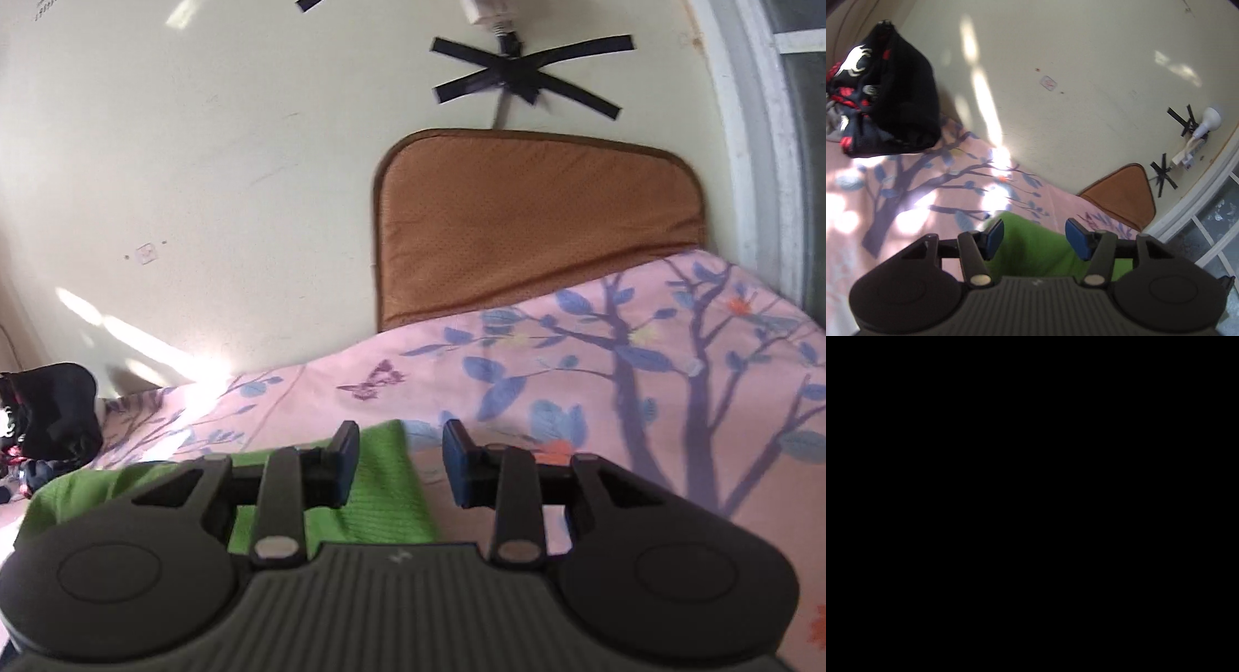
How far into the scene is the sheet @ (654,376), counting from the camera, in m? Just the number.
0.236
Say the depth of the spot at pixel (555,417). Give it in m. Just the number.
0.243
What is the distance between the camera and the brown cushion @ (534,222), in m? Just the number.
0.389
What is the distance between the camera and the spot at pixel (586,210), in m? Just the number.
0.378
